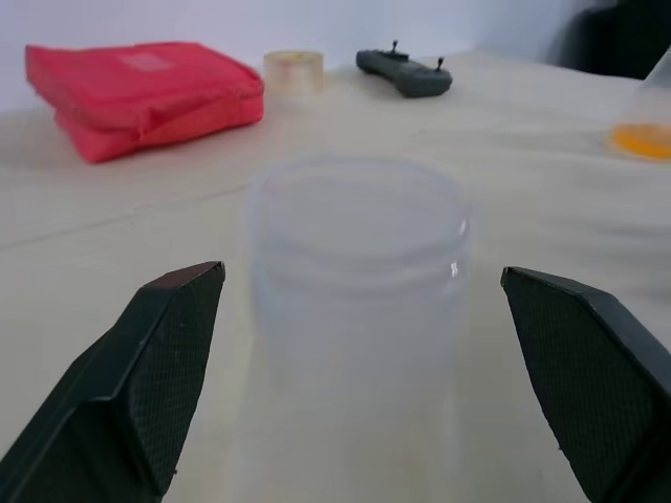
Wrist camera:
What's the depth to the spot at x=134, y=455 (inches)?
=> About 2.3 inches.
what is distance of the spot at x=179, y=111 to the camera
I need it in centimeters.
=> About 42.7 centimeters.
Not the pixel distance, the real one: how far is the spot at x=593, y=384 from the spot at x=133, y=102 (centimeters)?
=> About 44.5 centimeters.
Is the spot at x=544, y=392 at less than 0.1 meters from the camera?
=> Yes.
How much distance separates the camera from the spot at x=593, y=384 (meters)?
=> About 0.067 meters.
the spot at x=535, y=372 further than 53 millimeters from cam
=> Yes.
